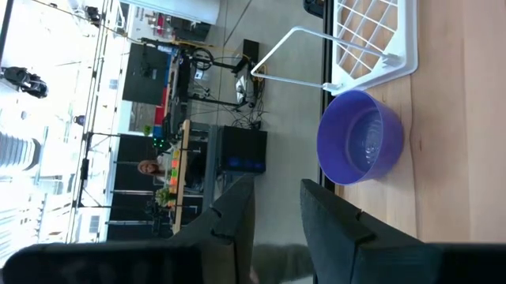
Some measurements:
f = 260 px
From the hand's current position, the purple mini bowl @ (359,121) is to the right.
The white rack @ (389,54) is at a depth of 29.0 centimeters.
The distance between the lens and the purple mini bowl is 35.6 centimeters.
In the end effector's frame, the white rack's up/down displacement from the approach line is 5.4 centimeters up.
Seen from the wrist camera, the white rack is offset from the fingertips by 14.2 centimeters to the right.
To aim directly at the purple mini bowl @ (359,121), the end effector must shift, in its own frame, down.
